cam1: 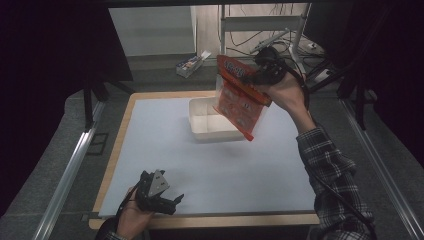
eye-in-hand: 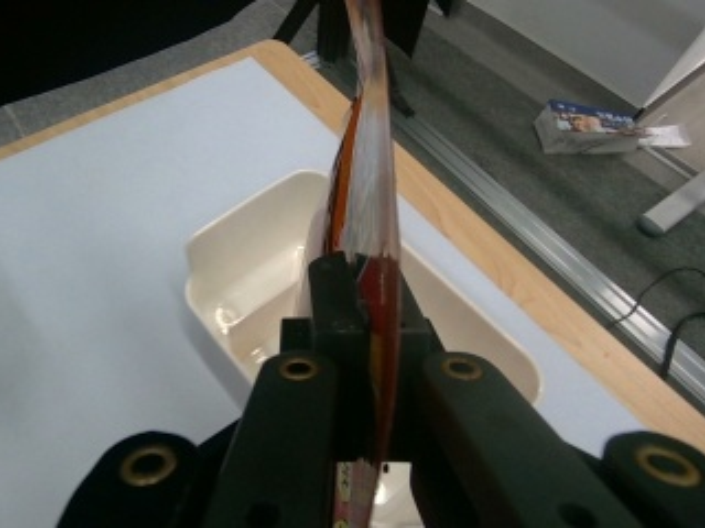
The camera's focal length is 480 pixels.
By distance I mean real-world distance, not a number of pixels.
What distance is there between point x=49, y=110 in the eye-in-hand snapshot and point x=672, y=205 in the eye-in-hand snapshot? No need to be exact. 185cm
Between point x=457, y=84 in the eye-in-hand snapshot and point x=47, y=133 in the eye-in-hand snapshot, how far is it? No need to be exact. 142cm
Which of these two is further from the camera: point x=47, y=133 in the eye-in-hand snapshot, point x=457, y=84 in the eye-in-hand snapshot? point x=457, y=84 in the eye-in-hand snapshot
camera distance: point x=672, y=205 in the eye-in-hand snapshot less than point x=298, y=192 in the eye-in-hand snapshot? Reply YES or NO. NO
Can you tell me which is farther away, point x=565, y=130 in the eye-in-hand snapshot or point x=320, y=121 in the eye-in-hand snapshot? point x=565, y=130 in the eye-in-hand snapshot
